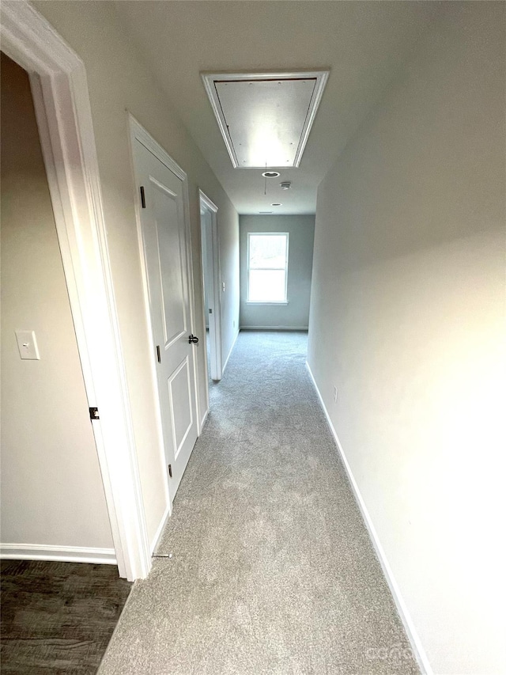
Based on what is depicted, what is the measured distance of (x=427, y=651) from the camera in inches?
39.9

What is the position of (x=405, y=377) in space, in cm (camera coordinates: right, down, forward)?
(69, 18, 122)

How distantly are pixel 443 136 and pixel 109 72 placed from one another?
125cm

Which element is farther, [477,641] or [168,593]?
[168,593]

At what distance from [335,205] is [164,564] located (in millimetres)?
2886

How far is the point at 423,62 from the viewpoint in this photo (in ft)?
3.57

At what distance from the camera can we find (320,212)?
3.19 m

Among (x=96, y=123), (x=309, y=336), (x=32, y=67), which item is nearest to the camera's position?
(x=32, y=67)

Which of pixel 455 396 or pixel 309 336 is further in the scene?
pixel 309 336

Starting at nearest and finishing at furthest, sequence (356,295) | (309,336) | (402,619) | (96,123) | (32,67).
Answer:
1. (32,67)
2. (96,123)
3. (402,619)
4. (356,295)
5. (309,336)

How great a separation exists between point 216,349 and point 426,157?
2.83m

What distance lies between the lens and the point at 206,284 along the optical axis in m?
3.87

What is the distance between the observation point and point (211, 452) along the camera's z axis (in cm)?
226

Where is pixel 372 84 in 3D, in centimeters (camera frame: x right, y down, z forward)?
(62, -130, 138)

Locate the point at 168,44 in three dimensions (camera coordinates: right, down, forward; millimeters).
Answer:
(-359, -1237, 1136)

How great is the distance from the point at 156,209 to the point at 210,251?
1851 millimetres

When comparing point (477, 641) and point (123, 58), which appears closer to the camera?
point (477, 641)

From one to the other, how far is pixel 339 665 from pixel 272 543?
20.9 inches

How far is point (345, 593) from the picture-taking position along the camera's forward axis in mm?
1274

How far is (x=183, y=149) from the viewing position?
5.91 ft

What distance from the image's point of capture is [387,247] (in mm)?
1392

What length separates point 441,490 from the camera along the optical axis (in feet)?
3.14

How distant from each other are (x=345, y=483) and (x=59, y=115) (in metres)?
2.39
